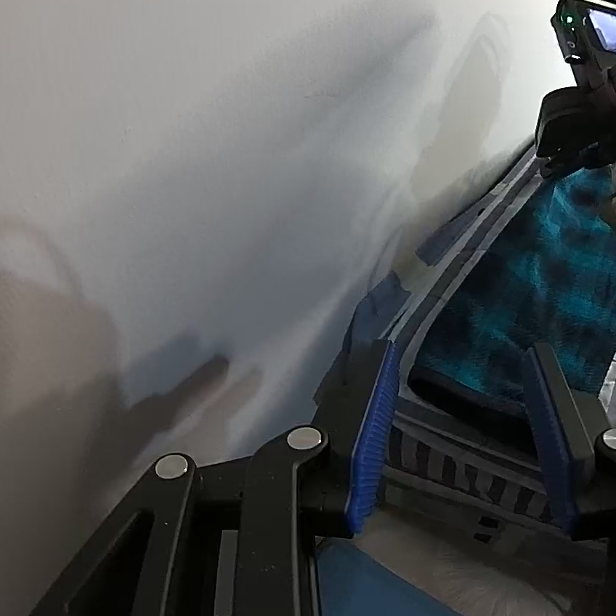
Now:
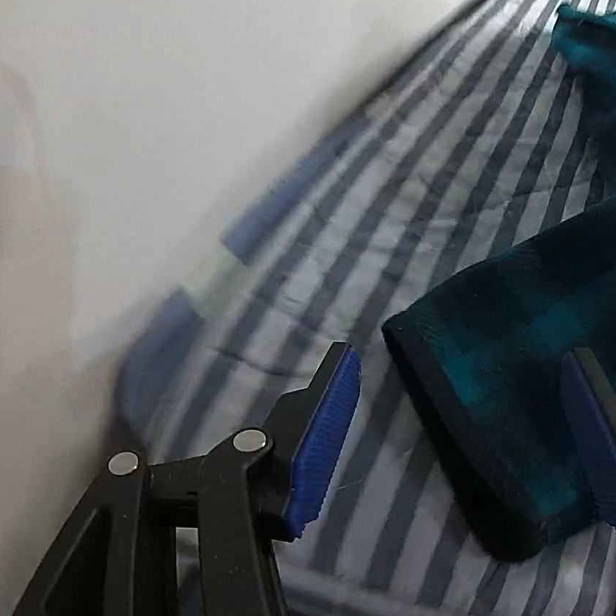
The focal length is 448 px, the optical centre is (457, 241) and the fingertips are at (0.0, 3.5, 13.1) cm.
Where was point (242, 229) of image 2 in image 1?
[427, 250]
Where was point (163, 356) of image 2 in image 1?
[373, 318]
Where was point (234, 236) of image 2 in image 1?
[425, 252]
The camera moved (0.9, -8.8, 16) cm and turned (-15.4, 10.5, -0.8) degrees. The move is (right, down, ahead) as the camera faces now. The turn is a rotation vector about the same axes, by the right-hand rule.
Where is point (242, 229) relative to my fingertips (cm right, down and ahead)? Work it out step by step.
In image 1: (427, 250)
Lens distortion: noticeable, but triangulation still works here
Corrected for the turn = (427, 250) rotated by (15.4, -10.5, 0.8) degrees = (340, 124)
Parallax in y = 124 - 229 = -105 px
Pixels from centre = 124 - 241 = -117 px
Depth = (focal length * move down - pixels from centre * move ahead) / parallax = (448 * (-8.8) - (-117) * 16) / (-105) = (-3942.4 - (-1872)) / (-105) = -2070.4 / (-105) = 19.7 cm
Right of the camera ~ -10.3 cm
Down from the camera ~ -0.6 cm
From the fingertips = (right, down, depth) - fingertips = (-10.3, -0.6, 19.7) - (0.0, 3.5, 13.1) = (-10.3, -4.1, 6.6) cm
Would closing now pinch that exact spot? no
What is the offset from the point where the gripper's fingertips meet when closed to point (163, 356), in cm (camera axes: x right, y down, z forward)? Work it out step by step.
In image 1: (373, 318)
Lens distortion: too large to triangulate
Depth by eye ~ 15.1 cm
Right of the camera ~ -12.2 cm
Down from the camera ~ 4.7 cm
From the fingertips = (right, down, depth) - fingertips = (-12.2, 4.7, 15.1) - (0.0, 3.5, 13.1) = (-12.2, 1.2, 2.0) cm
Would closing now pinch that exact spot? no
